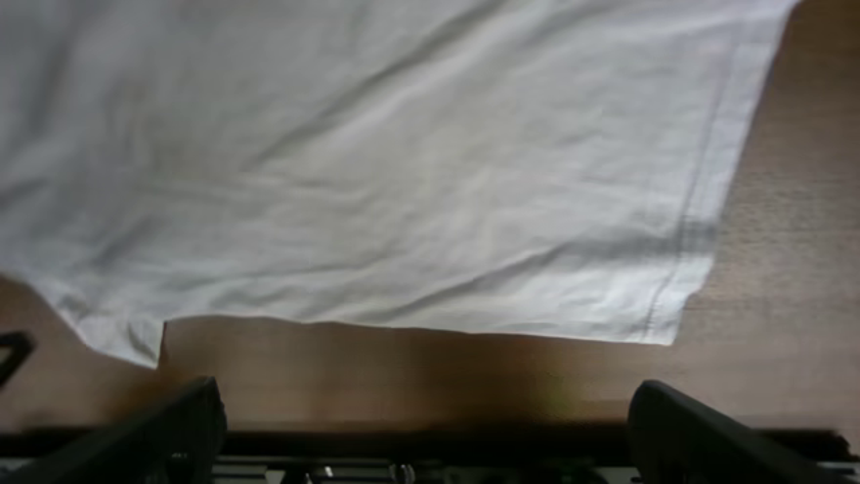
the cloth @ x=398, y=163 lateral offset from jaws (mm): left: 19
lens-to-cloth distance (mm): 274
